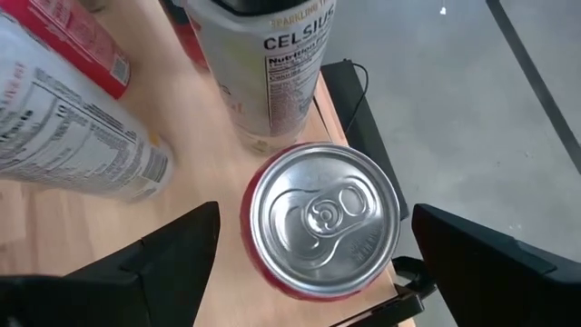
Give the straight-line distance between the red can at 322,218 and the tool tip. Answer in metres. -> 0.003 metres
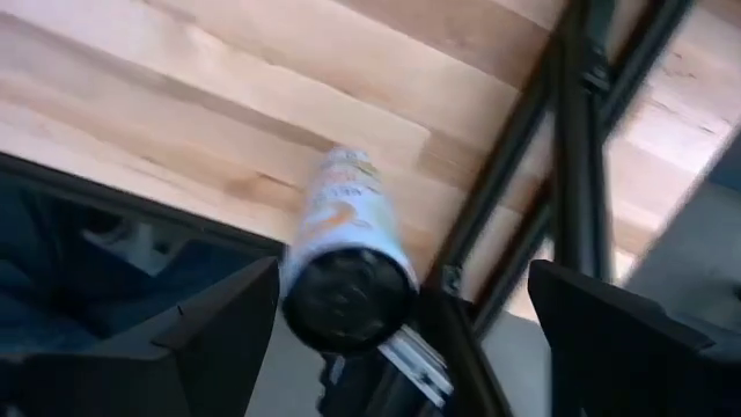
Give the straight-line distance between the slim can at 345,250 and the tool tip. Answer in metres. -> 0.041 metres
